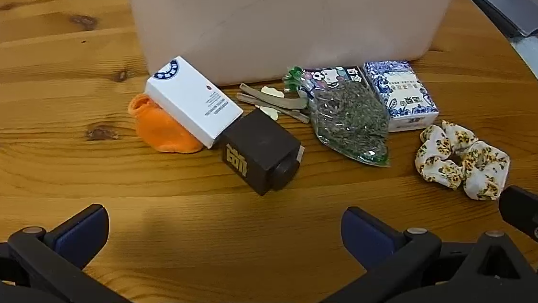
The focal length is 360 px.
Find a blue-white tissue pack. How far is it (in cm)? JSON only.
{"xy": [400, 95], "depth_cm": 25.7}
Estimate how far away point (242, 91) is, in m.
0.285
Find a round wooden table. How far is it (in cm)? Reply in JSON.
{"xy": [34, 60], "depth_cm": 31.7}
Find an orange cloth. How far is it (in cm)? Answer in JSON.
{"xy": [161, 131], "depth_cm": 23.8}
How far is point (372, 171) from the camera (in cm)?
23.9
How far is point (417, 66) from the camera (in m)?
0.317
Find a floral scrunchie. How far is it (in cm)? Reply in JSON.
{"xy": [460, 157], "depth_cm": 22.6}
